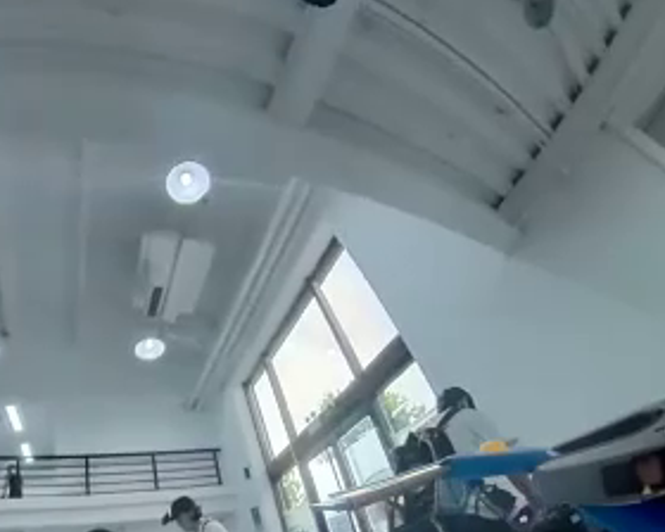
Operator: Range to the spot at (24, 378) (m)? Tell me briefly.
Robot: About 4.57 m.
Operator: depth of the spot at (419, 324)
(Unit: m) Answer in a sentence.
Robot: I'd estimate 3.42 m.
Operator: From the camera, how far is the spot at (264, 70) (m)? Tell me briefly.
Robot: Close to 1.63 m.
Operator: What's the depth of the spot at (238, 155) in this frame (m)? Answer in a sentence.
Robot: That's 1.55 m.
Operator: So how far away from us is the spot at (400, 314) in this picture (m)? Tell me briefly.
Robot: 3.61 m, roughly.
